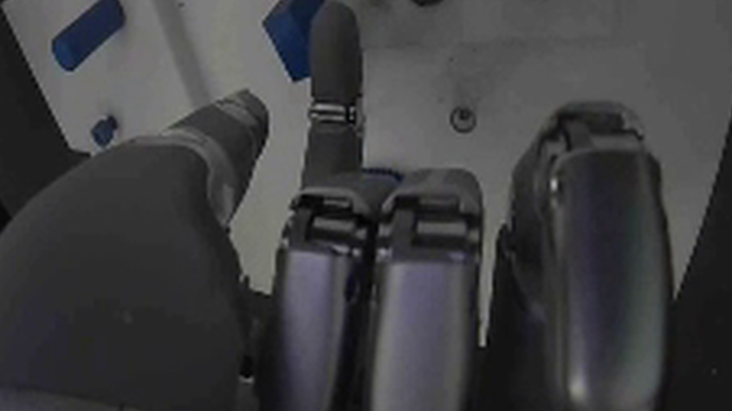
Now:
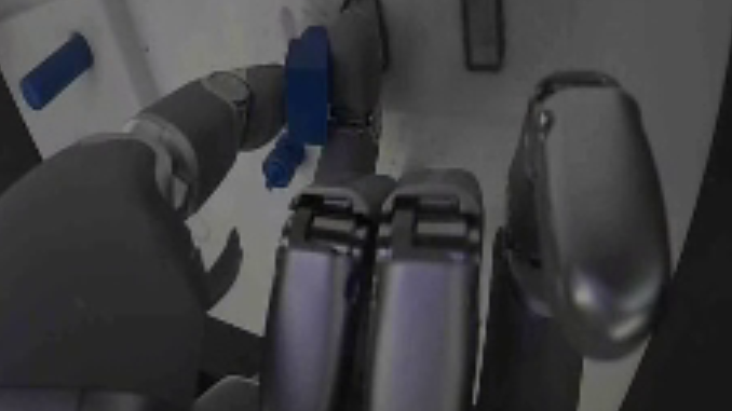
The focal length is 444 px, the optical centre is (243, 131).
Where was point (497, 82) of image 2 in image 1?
[548, 7]
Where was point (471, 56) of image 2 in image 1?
out of view
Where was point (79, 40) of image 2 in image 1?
out of view
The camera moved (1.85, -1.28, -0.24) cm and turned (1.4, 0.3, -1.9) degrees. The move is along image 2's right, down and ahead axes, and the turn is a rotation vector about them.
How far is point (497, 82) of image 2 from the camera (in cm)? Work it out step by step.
Same point in image 1: (548, 7)
Lens distortion: too large to triangulate
Estimated depth ≈ 11.8 cm
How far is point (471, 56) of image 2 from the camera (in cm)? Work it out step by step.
Same point in image 1: out of view, so can't triangulate
Estimated depth ≈ 11.9 cm
